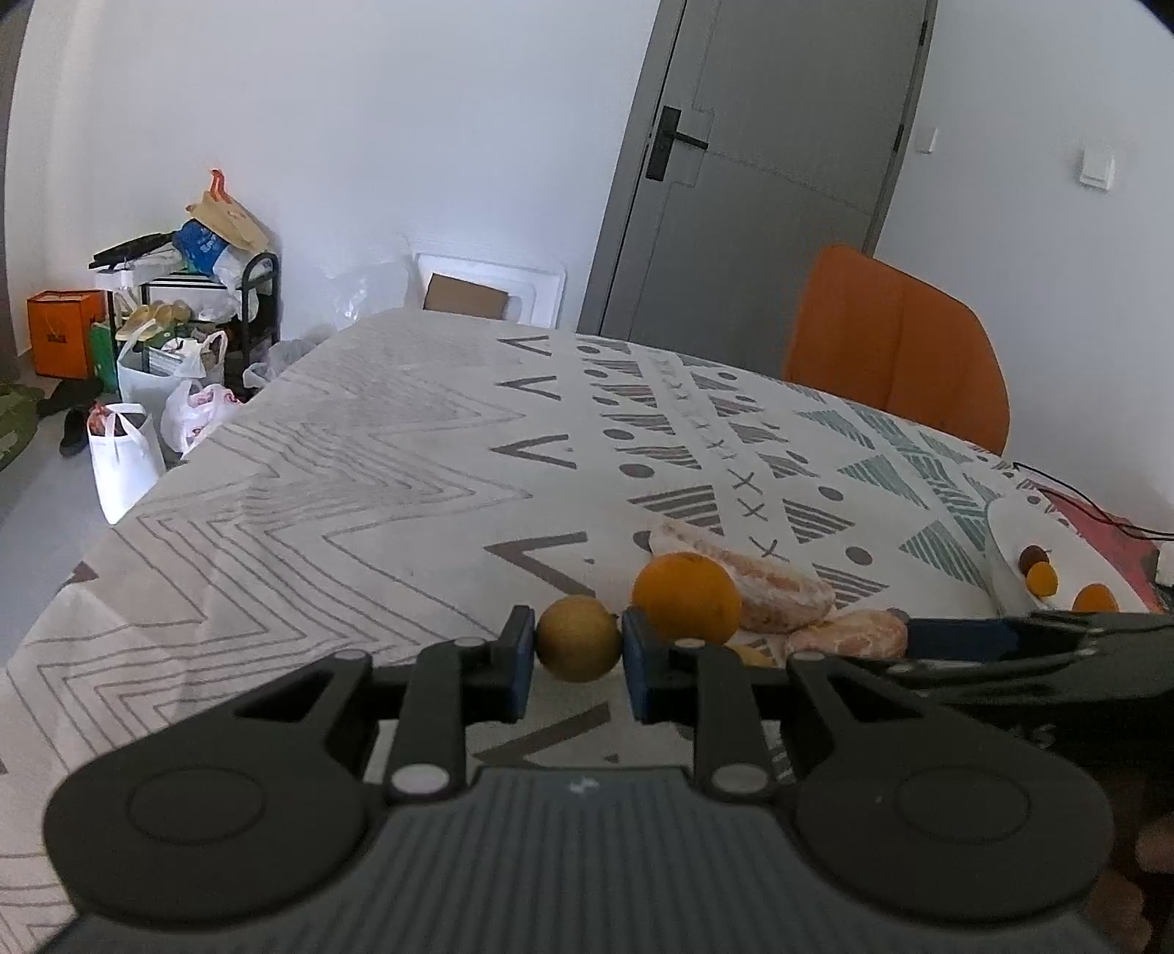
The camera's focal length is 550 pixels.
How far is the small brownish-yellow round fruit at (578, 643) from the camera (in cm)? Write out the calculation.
True size ≈ 2.3 cm
Edges: (578, 594), (578, 682)
Apparent size = 682 − 594 = 88 px
Distance from the camera = focal length × true size / apparent size = 550 × 2.3 / 88 = 14.4 cm
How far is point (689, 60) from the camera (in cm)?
117.6
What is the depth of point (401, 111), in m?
1.228
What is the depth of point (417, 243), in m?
1.458
